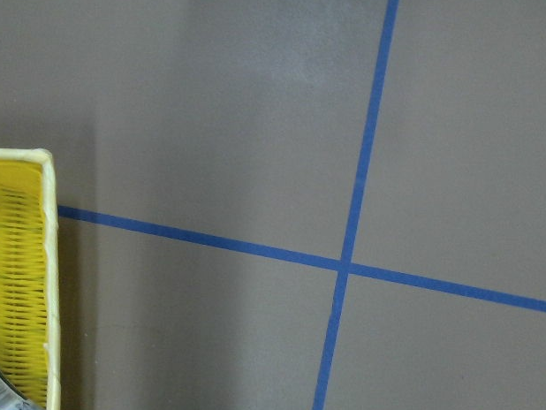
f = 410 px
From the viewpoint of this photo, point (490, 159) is 38.5 cm away.
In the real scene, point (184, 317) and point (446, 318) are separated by 24.5 cm, point to point.
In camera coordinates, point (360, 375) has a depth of 38.1 cm.
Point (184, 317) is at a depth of 37.7 cm.
